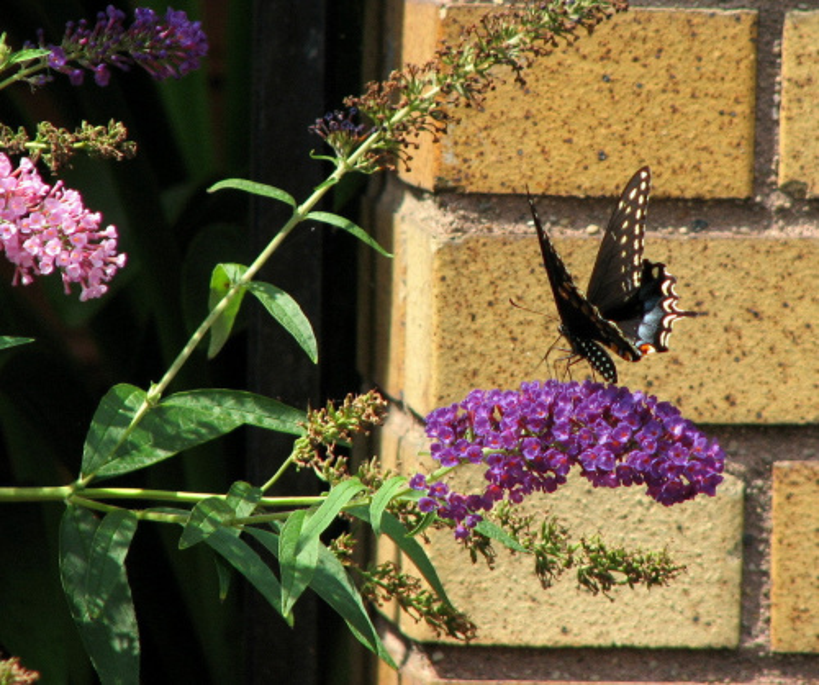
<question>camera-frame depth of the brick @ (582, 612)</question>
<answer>49.5 centimetres</answer>
